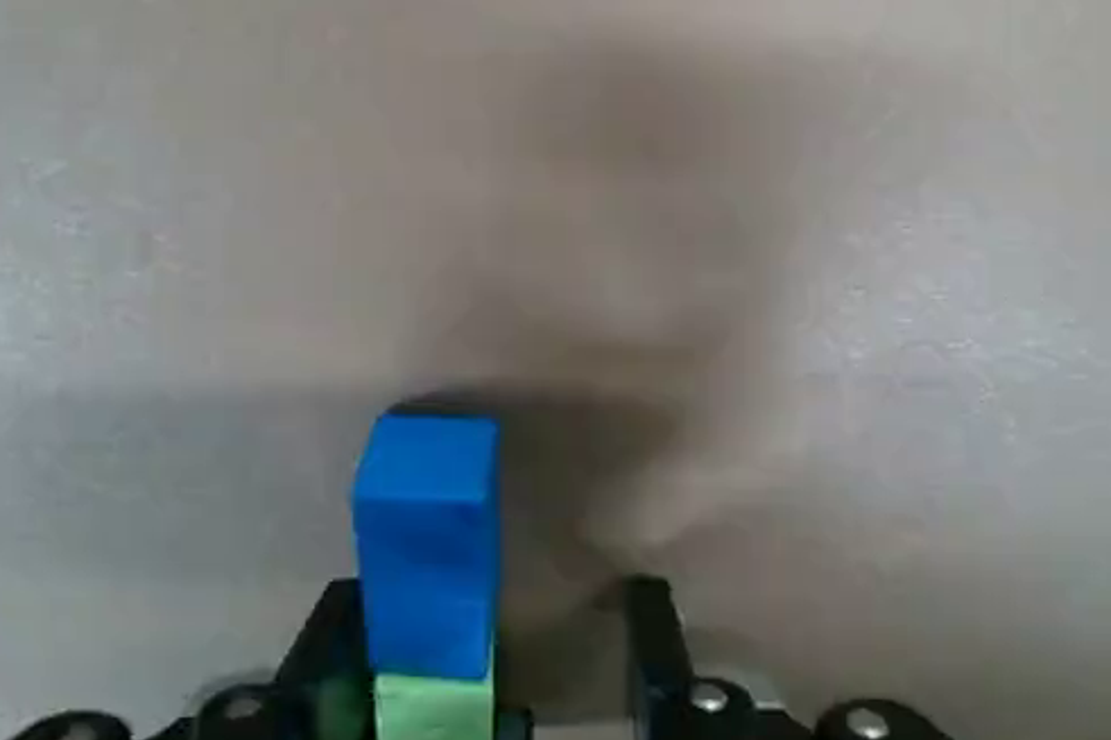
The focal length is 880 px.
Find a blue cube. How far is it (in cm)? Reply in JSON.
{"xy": [426, 503], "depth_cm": 11.3}
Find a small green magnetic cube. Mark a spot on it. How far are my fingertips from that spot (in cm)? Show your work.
Where the fingertips would meet: at (504, 611), depth ≈ 15.6 cm
Small green magnetic cube: at (437, 720), depth ≈ 12.8 cm
Forward = object depth − fingertip depth = 12.8 − 15.6 = -2.8 cm
Right of the fingertips ≈ -0.8 cm
Down from the fingertips ≈ 0.6 cm
Straight-line distance = √(forward² + right² + down²) = √((-2.8)² + (-0.8)² + 0.6²) = 3.0 cm
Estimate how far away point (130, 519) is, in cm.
15.0
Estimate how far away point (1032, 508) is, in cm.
14.1
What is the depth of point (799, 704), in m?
0.163
